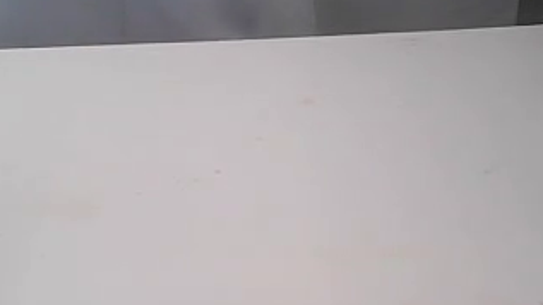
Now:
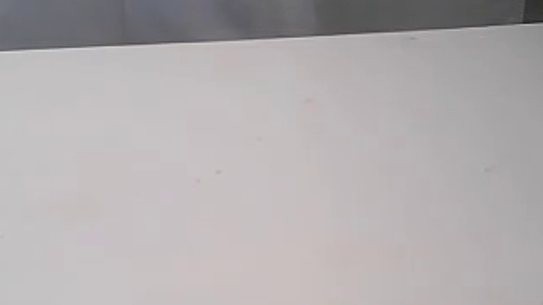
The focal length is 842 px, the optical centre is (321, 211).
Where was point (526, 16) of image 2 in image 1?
[521, 16]
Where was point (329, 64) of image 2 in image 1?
[330, 64]
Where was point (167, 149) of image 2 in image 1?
[167, 148]
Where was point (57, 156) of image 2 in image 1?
[57, 154]
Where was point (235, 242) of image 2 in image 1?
[235, 241]
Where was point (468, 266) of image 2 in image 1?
[467, 267]
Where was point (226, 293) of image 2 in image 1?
[226, 293]
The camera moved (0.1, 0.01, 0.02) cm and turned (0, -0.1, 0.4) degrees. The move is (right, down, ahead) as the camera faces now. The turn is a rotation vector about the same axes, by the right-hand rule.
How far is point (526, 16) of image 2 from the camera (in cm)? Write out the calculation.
Same point in image 1: (521, 16)
Lens distortion: small
With the camera's turn undone = (521, 16) rotated by (0, 0.1, -0.4) degrees = (521, 15)
Shift in x = 521 - 526 = -5 px, too small to triangulate
Estimated depth ≈ 98.4 cm
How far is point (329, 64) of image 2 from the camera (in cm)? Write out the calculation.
Same point in image 1: (330, 64)
Lens distortion: small
With the camera's turn undone = (330, 64) rotated by (0, 0.1, -0.4) degrees = (330, 64)
Shift in x = 330 - 329 = 1 px, too small to triangulate
Estimated depth ≈ 64.1 cm
